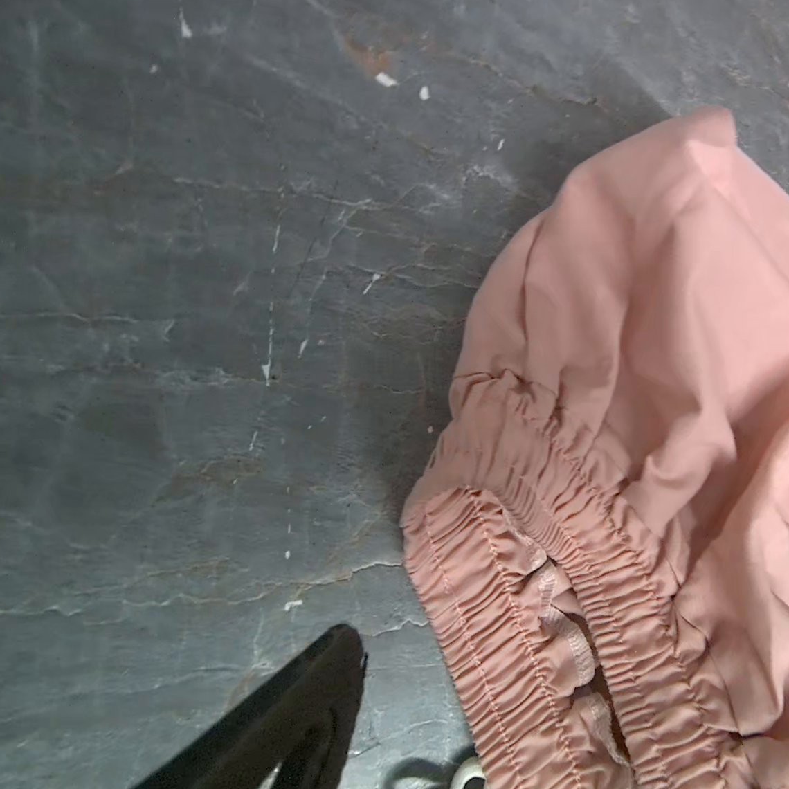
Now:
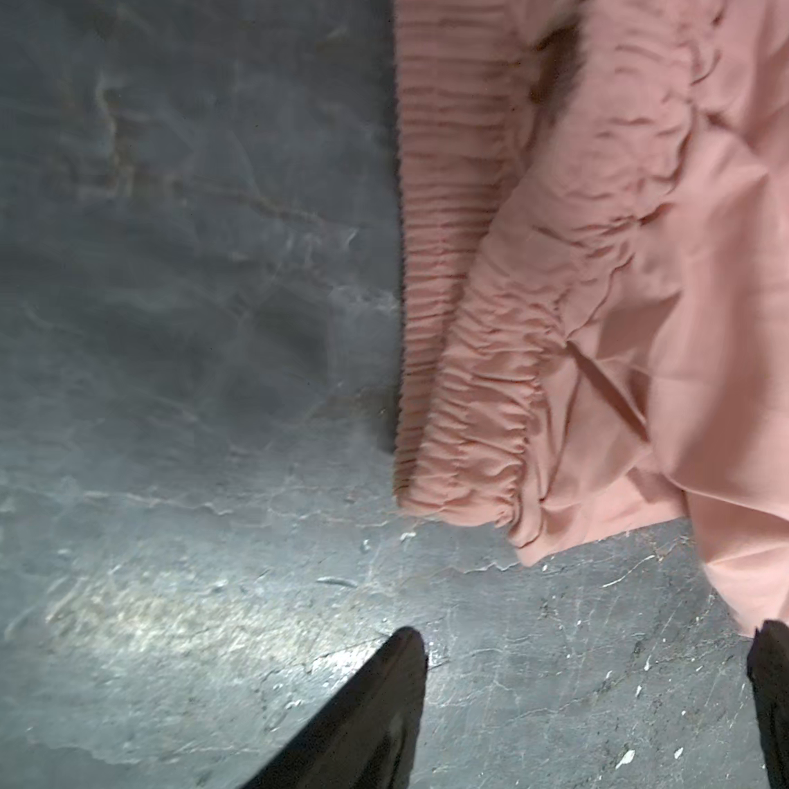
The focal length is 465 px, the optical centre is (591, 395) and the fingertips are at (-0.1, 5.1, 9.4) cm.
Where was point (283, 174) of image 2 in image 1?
[90, 289]
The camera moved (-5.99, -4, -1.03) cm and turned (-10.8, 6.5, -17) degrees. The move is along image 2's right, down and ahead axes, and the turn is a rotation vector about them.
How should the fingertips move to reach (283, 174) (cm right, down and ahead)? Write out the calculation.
Match in image 1: (90, 289)
Lens distortion: small
With the camera's turn undone = (90, 289) rotated by (10.8, -6.5, 17) degrees = (-21, -27)
Parallax in x = -21 - 283 = -304 px
Pixels from centre = -21 - 591 = -612 px
Depth = (focal length * move right - pixels from centre * move ahead) / parallax = (465 * (-5.99) - (-612) * (-1.03)) / (-304) = (-2785.35 - 630.36) / (-304) = -3415.71 / (-304) = 11.2 cm
Right of the camera ≈ -7.4 cm
Down from the camera ≈ -5.0 cm
Offset = (right, down, depth) - fingertips = (-7.4, -5.0, 11.2) - (-0.1, 5.1, 9.4) = (-7.3, -10.1, 1.8) cm
Between the fingers? no
